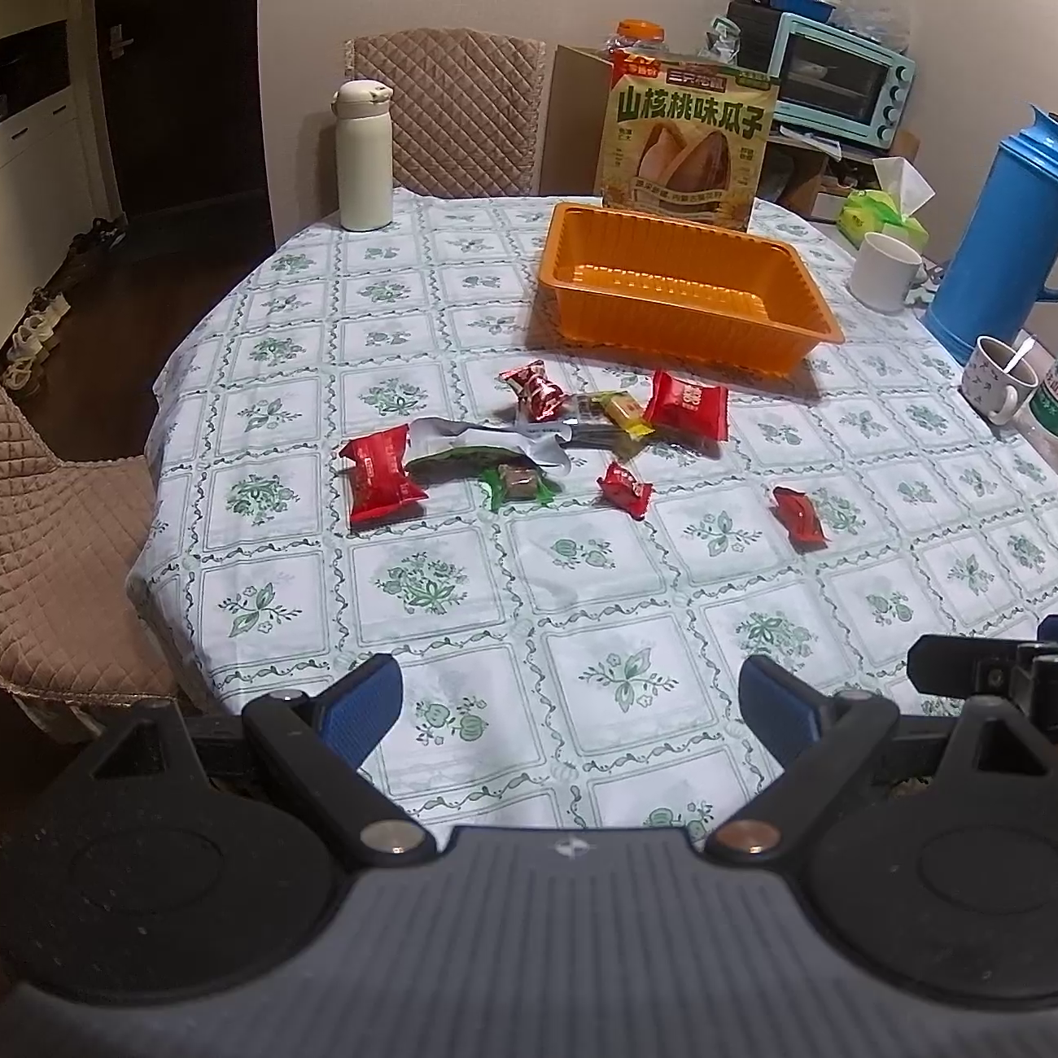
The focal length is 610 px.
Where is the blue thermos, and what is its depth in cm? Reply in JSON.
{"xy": [1009, 236], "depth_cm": 52.7}
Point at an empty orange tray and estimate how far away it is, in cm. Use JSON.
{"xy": [782, 261], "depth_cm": 61.6}
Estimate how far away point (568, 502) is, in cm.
41.3
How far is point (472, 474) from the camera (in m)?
0.419
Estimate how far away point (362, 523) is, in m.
0.379
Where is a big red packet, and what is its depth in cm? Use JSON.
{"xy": [686, 403], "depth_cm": 44.1}
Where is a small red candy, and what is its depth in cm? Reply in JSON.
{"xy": [624, 488], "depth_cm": 40.5}
